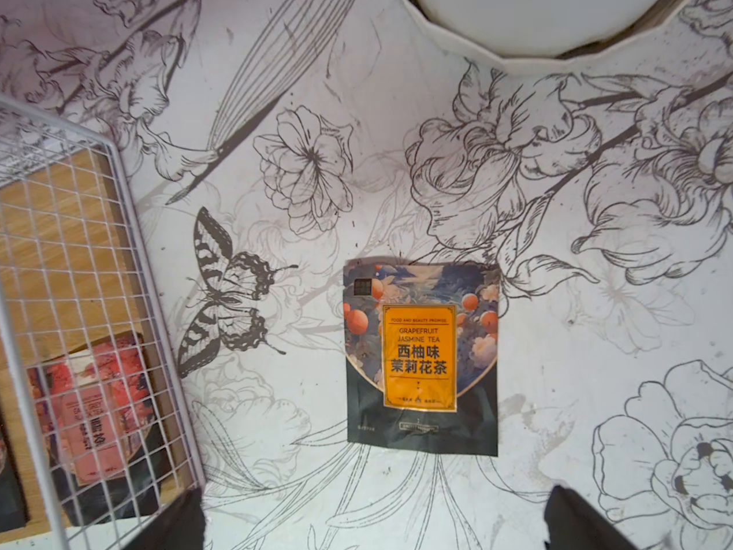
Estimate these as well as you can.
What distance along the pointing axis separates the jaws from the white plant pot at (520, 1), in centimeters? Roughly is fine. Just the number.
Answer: 11
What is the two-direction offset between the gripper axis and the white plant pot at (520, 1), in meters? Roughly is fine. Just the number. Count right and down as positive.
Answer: +0.05, -0.11
